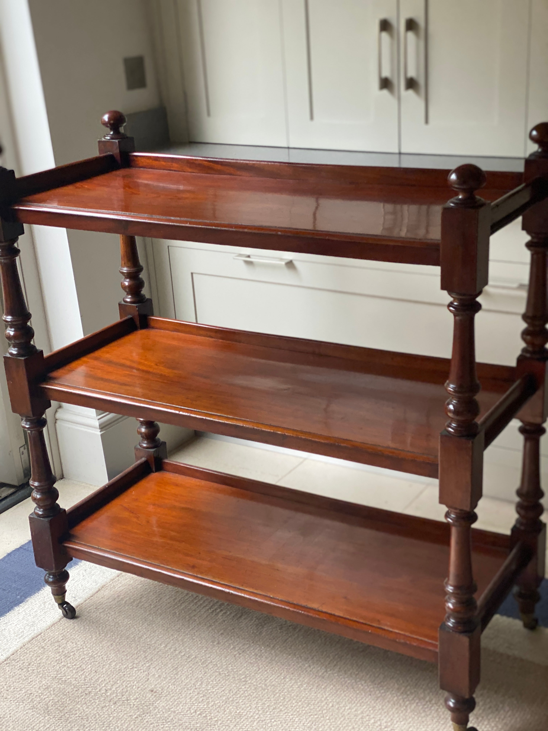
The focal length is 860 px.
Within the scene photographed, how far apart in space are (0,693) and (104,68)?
1.85 metres

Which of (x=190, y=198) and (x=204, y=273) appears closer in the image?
(x=190, y=198)

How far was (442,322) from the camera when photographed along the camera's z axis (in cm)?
257

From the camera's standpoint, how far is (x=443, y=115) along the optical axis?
246cm

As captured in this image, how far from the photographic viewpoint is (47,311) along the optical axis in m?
2.82

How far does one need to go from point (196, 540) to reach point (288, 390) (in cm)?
49

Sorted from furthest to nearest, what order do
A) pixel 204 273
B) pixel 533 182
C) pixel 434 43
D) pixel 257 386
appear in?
pixel 204 273 > pixel 434 43 > pixel 257 386 > pixel 533 182

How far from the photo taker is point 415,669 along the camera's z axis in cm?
207

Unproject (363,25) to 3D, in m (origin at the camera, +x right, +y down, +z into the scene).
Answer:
(0.26, -0.98, 2.50)

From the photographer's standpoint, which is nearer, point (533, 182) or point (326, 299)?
point (533, 182)

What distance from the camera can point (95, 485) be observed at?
117 inches

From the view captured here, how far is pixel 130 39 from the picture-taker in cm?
281

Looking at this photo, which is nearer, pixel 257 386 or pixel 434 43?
pixel 257 386

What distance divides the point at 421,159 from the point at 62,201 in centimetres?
108

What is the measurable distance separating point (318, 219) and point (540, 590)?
1.27 m

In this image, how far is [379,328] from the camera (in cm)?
268

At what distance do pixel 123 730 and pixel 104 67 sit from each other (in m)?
1.93

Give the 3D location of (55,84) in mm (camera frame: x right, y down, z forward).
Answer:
(-649, -833, 2562)

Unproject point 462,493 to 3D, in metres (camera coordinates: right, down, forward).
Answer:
(0.34, 0.23, 1.57)

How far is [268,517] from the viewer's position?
2221mm

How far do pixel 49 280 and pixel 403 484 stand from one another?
133cm

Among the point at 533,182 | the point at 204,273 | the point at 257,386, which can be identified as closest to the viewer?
the point at 533,182

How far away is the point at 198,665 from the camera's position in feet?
6.98
